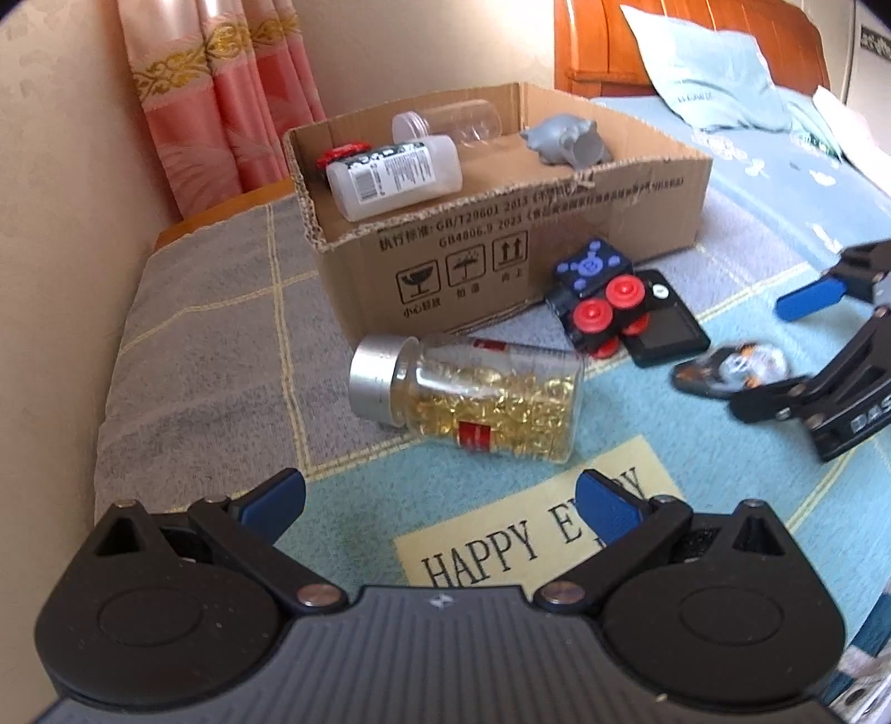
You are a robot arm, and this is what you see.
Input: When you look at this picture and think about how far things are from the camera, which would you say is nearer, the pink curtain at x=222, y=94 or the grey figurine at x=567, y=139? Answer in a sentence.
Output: The grey figurine is nearer.
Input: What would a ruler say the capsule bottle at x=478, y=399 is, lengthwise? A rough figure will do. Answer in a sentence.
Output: I'd guess 93 millimetres.
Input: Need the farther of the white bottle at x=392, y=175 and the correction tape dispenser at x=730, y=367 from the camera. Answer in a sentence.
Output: That would be the white bottle.
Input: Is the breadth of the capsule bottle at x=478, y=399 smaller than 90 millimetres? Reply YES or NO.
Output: YES.
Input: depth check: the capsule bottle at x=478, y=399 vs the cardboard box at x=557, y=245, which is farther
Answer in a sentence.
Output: The cardboard box lies farther out.
